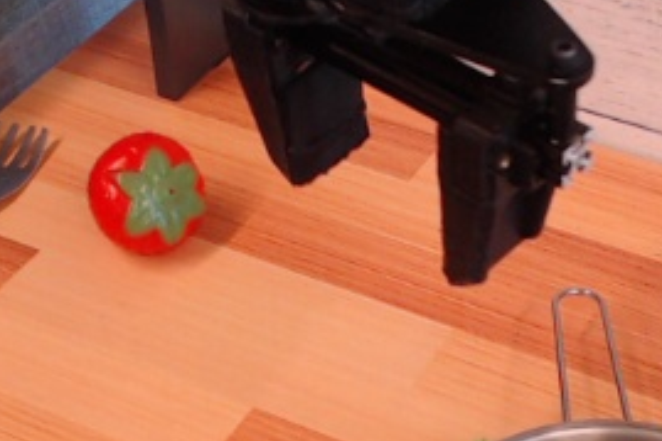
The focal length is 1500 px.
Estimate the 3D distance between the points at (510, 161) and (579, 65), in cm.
2.7
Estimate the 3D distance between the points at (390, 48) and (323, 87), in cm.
3.6
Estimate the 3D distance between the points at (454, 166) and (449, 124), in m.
0.009
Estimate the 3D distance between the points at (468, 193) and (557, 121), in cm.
2.6
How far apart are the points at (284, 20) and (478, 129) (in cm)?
6.1
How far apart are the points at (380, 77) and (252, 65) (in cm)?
3.3
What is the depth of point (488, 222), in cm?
31.3
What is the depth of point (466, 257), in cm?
32.7
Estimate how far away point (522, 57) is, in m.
0.287
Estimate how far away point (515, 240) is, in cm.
34.0
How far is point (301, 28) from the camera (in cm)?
33.1
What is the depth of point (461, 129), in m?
0.299
